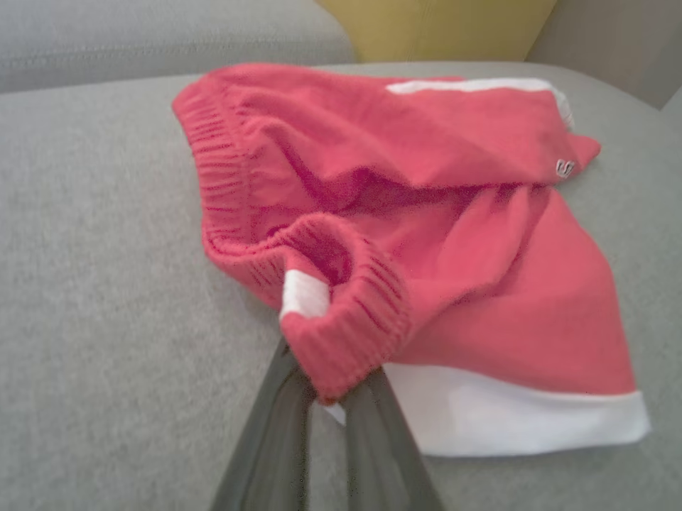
* **camera-to-pixel (496, 150) distance:** 16.3 centimeters
* **camera-to-pixel (364, 157) distance:** 13.2 centimeters
* **camera-to-pixel (96, 25) distance:** 35.5 centimeters
* **camera-to-pixel (189, 377) distance:** 10.8 centimeters
* **camera-to-pixel (533, 397) distance:** 11.6 centimeters
* **camera-to-pixel (65, 238) distance:** 13.3 centimeters
* **pixel (655, 415) z-depth:** 13.9 centimeters
